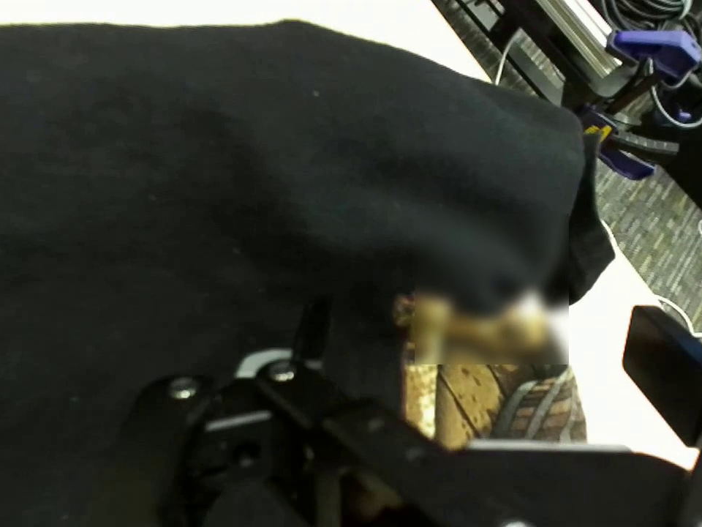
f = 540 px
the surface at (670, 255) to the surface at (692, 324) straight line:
0.234 m.
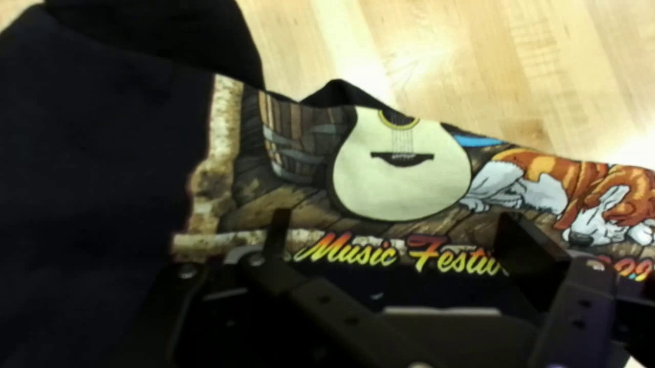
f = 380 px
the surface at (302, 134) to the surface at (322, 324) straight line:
0.094 m.
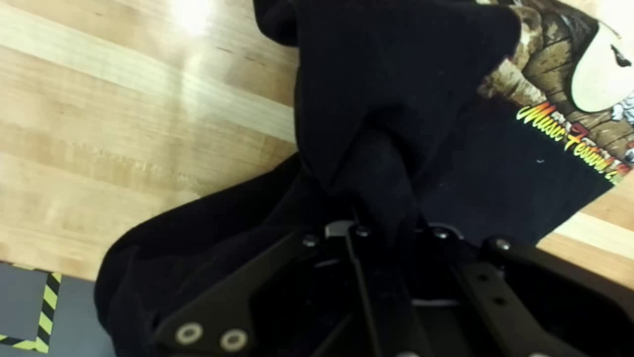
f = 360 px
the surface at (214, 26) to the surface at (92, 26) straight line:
0.079 m.
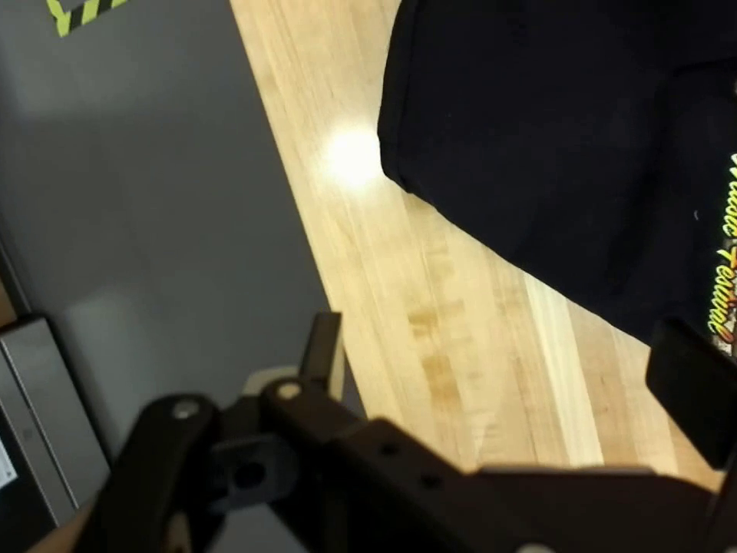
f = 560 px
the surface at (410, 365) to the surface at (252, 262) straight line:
1.245 m.
